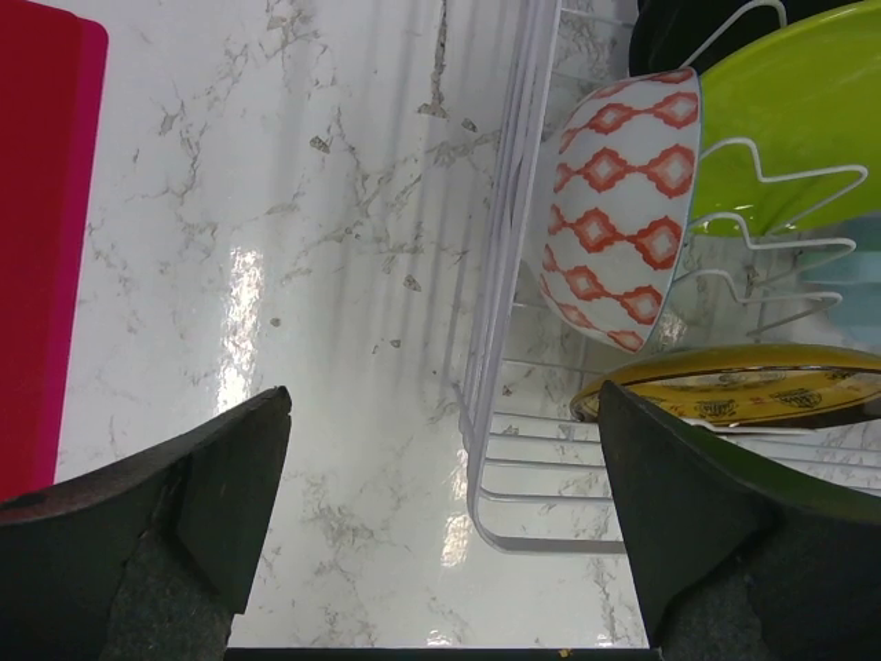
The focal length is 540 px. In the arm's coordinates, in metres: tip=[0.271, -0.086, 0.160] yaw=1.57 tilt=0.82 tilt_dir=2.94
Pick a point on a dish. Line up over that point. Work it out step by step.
Dish: pixel (808, 386)
Spot straight below the gripper: (389, 344)
Gap right in the picture ≈ 0.173 m
Gap up in the picture ≈ -0.012 m
Picture right, in the arm's axes = (cos(yaw), sin(yaw)) = (cos(1.57), sin(1.57)) = (0.001, 1.000)
Picture up, in the arm's axes = (-sin(yaw), cos(yaw)) = (-1.000, 0.001)
Move = gap right × picture right + gap up × picture up = 0.173 × (0.001, 1.000) + (-0.012) × (-1.000, 0.001) = (0.012, 0.173) m
Goal = tip + move = (0.271, -0.086) + (0.012, 0.173) = (0.283, 0.087) m
Length of the move = √(0.012² + 0.173²) = 0.173 m
Lined up before moving (within 0.02 m)? 0.173 ≥ 0.02, so no
